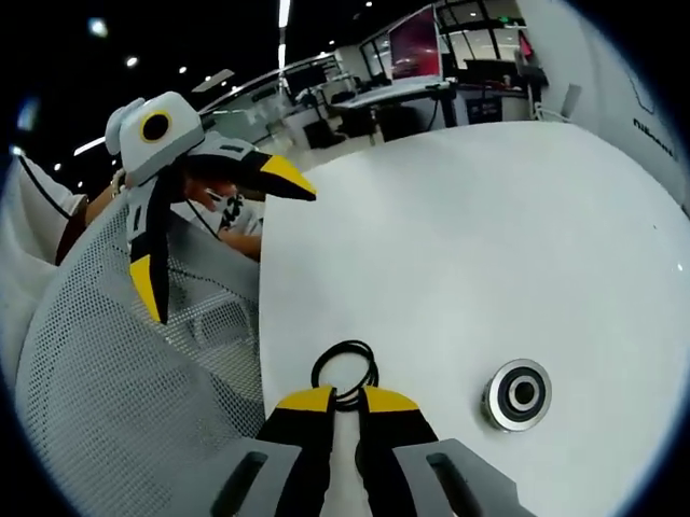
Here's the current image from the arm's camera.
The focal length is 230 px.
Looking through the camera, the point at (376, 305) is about 17 centimetres away.
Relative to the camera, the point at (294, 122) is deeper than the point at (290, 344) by 251 centimetres.
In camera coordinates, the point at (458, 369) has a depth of 12 centimetres.
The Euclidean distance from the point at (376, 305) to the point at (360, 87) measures 410 centimetres.
